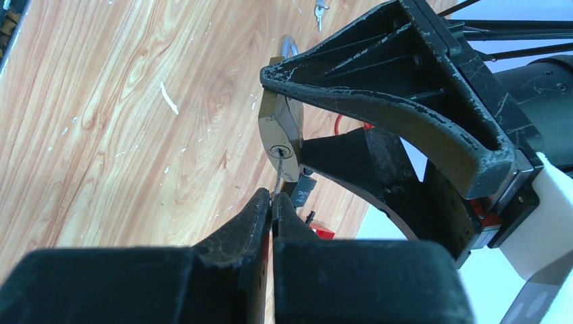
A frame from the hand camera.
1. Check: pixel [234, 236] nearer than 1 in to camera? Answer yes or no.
No
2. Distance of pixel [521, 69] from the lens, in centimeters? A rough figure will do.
13 cm
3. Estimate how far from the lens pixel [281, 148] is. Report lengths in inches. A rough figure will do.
7 in
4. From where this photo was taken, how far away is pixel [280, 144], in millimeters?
168 mm
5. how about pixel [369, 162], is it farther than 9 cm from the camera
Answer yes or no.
Yes
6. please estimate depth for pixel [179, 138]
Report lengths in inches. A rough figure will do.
11 in
